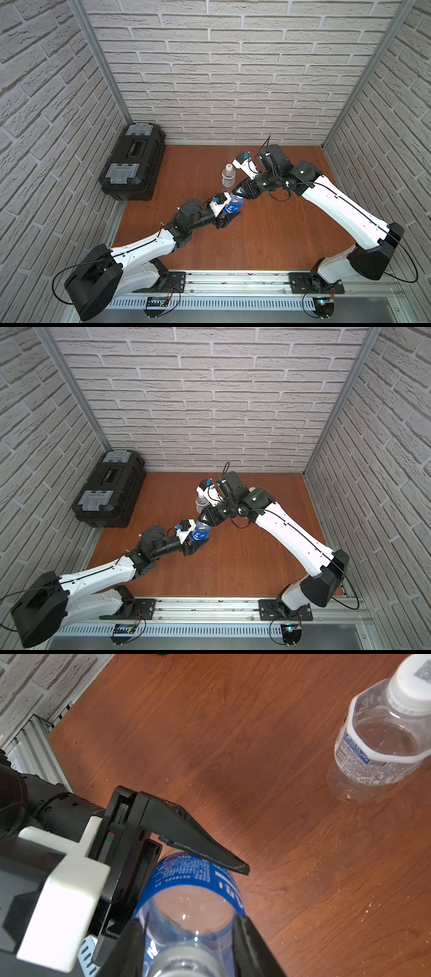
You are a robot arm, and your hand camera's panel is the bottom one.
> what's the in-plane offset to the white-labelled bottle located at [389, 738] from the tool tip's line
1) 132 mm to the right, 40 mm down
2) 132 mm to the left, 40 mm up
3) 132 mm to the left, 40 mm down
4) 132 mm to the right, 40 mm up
4
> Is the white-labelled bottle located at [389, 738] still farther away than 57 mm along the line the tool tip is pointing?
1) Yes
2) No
1
